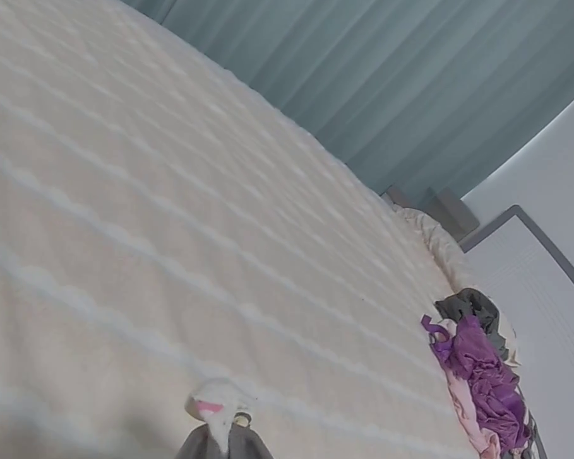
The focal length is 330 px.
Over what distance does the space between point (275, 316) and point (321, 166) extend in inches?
27.11

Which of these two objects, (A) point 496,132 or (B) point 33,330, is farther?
(A) point 496,132

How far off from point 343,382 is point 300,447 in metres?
0.11

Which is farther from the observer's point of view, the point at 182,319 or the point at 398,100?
the point at 398,100

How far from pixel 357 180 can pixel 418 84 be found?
614mm

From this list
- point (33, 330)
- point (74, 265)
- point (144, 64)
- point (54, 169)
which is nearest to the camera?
point (33, 330)

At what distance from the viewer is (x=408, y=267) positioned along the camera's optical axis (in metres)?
0.90

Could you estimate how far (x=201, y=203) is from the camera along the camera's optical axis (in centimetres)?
36.6

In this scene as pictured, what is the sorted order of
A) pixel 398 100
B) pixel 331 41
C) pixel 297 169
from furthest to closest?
pixel 398 100, pixel 331 41, pixel 297 169

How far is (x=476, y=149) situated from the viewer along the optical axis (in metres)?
1.67

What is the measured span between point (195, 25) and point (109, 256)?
1269 millimetres

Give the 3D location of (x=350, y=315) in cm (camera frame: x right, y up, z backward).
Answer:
(9.1, -11.9, -45.3)

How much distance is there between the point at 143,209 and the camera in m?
0.29

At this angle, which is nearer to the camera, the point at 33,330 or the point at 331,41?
the point at 33,330

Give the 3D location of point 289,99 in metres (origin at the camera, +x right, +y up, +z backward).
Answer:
(0.022, 0.560, -1.383)

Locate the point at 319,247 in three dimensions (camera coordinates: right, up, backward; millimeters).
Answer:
(52, -28, -531)

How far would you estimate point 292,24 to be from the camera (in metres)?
1.21

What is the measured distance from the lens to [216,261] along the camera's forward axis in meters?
0.32

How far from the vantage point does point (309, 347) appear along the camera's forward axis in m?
0.33

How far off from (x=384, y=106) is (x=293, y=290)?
51.09 inches

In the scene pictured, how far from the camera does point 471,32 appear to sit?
1.27 metres

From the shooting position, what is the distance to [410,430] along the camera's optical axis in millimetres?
368

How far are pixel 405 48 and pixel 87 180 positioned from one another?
1443 mm
